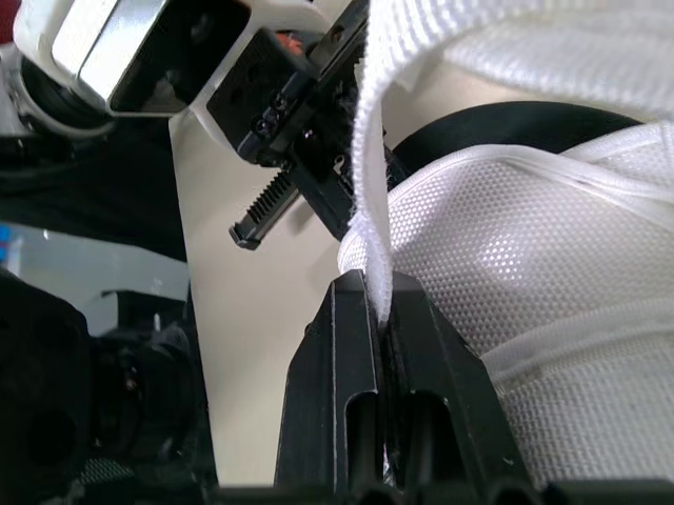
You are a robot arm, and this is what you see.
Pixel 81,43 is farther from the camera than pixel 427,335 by 3.2cm.
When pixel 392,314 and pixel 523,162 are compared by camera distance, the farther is pixel 523,162.
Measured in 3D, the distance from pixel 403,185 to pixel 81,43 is 9.0cm.
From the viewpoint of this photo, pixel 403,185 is 11.6cm away.
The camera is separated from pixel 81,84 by 10.5cm.
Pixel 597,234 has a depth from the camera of 9.1cm.
